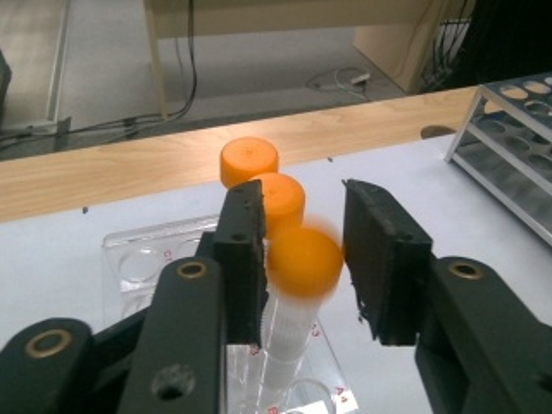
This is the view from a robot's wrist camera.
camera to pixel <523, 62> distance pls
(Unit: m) 1.20 m
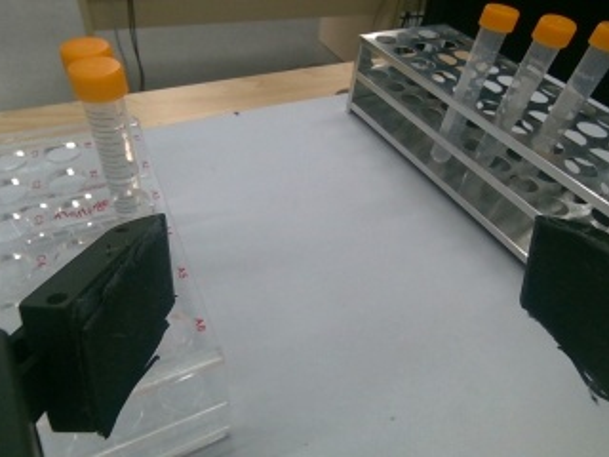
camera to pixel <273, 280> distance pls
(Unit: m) 0.25 m
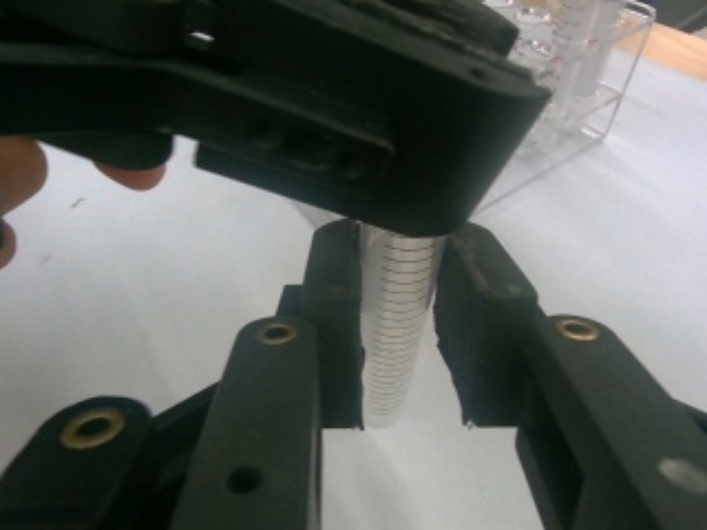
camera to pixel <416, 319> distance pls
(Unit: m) 0.10 m
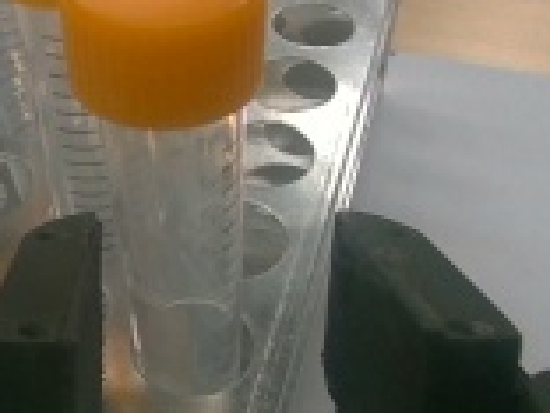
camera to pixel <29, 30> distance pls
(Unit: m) 0.10 m
